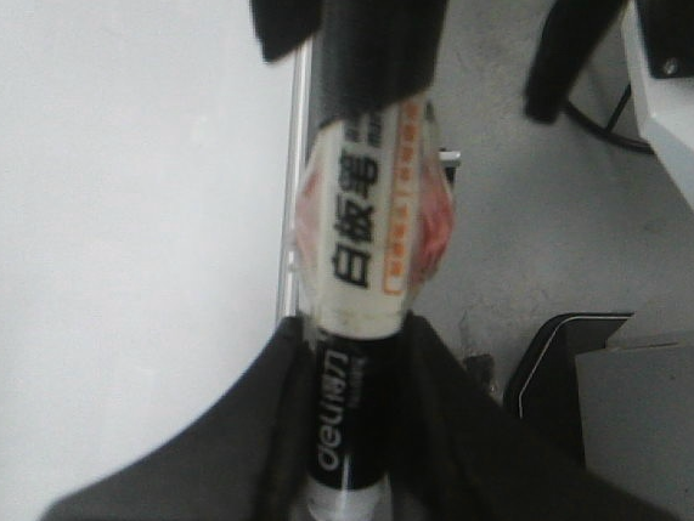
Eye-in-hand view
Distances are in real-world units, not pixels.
<question>Between the spot at x=242, y=469 and the spot at x=426, y=306, how far is it?</question>
<answer>approx. 1.07 metres</answer>
<question>Camera-to-spot at x=568, y=134 range?</question>
<answer>approx. 1.19 metres</answer>
<question>When you look at this picture and think about how far things are from the camera, which would you say is nearer, the spot at x=68, y=446 or the spot at x=426, y=306?</question>
<answer>the spot at x=68, y=446</answer>
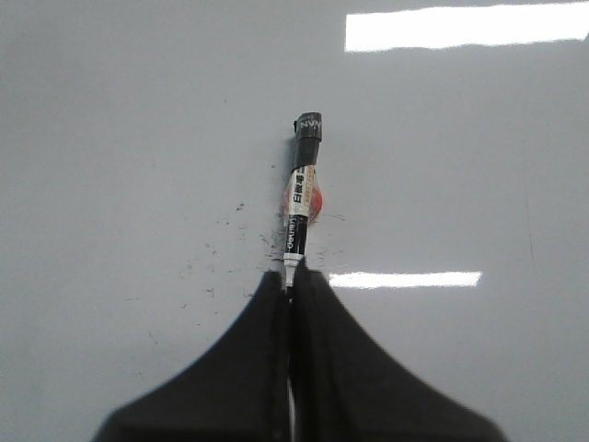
<question>Between the spot at x=286, y=417 and the spot at x=18, y=75, how far is it?</question>
<answer>approx. 0.41 metres</answer>
<question>Camera-to-spot at x=286, y=417 range?</question>
<answer>approx. 0.07 metres</answer>
<question>When you look at this picture and think about how far things are from the camera, which would you say is nearer, the spot at x=69, y=132 or the spot at x=352, y=383?</question>
<answer>the spot at x=352, y=383</answer>
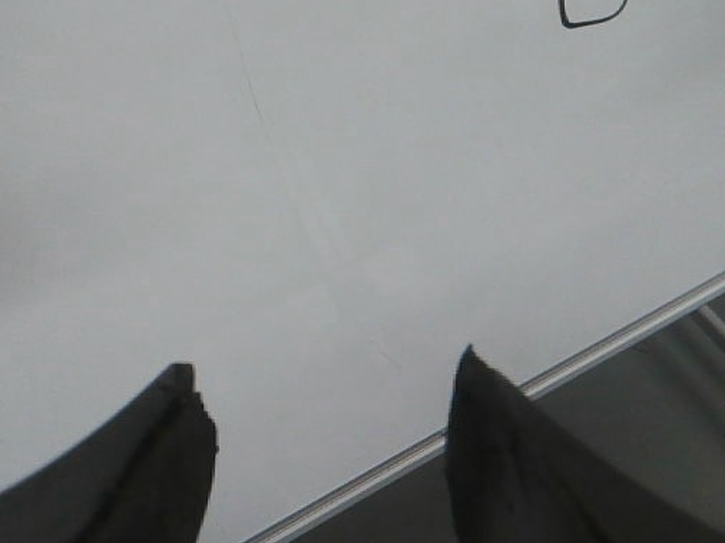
<question>Between the spot at x=303, y=509 and the spot at x=380, y=450, how far is it?</question>
<answer>approx. 0.06 metres</answer>
<question>Camera-to-spot at x=208, y=388 range?</question>
<answer>approx. 0.38 metres</answer>
<question>When you look at this picture and think about how far things are from the camera, which would you say is nearer, the spot at x=313, y=25 or the spot at x=380, y=450?</question>
<answer>the spot at x=313, y=25</answer>
